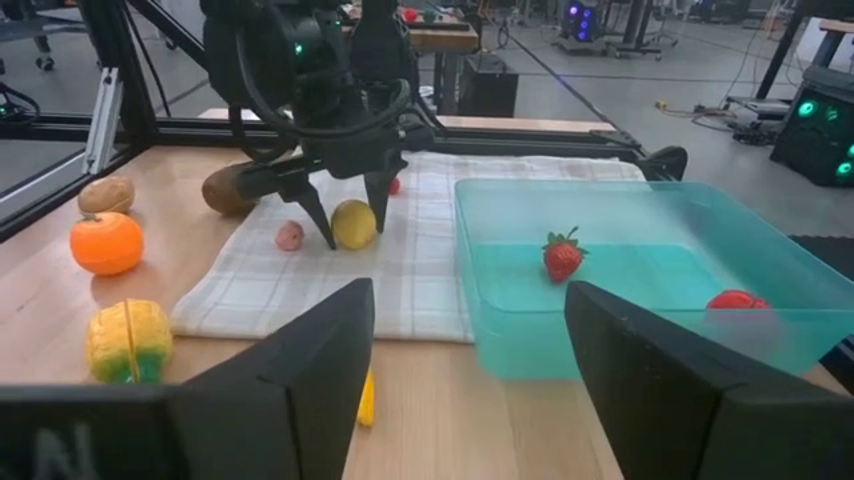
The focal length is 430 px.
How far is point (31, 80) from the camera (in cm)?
322.6
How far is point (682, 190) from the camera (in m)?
0.420
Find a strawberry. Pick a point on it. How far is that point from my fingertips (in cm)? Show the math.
Where the fingertips would meet: pixel (467, 311), depth ≈ 10.9 cm
Strawberry: pixel (562, 255), depth ≈ 37.5 cm
Ahead = object depth − fingertip depth = 37.5 − 10.9 = 26.6 cm
Right of the fingertips ≈ 10.8 cm
Down from the fingertips ≈ -0.3 cm
Distance = √(ahead² + right² + down²) = √(26.6² + 10.8² + (-0.3)²) = 28.7 cm
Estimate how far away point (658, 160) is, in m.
0.583
